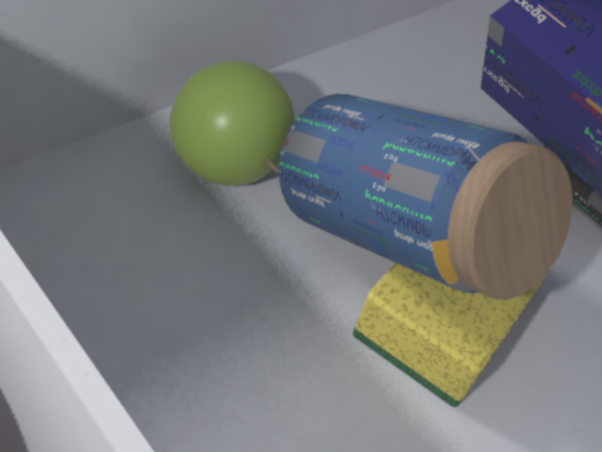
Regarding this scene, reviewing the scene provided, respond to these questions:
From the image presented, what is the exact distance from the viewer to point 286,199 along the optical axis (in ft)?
1.497

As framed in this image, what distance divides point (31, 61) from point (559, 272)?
1.047 ft

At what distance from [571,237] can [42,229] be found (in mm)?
313

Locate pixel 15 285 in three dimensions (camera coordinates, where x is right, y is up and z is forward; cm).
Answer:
(-7.8, -1.6, 23.0)

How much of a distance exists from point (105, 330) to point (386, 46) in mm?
307

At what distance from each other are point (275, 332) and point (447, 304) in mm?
89

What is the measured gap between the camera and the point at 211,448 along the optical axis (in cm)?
38.7

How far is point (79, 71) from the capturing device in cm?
45.5

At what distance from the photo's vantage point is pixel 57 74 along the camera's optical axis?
447 mm

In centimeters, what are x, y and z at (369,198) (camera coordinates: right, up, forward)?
(3.2, 1.3, 39.3)

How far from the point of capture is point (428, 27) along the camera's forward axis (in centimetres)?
63.0

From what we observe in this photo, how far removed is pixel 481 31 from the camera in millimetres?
640

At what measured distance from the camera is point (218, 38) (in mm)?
510

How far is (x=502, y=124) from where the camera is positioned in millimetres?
573

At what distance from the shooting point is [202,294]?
1.444 ft

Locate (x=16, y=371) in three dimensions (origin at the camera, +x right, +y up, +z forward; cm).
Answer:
(-8.9, -4.5, 26.5)
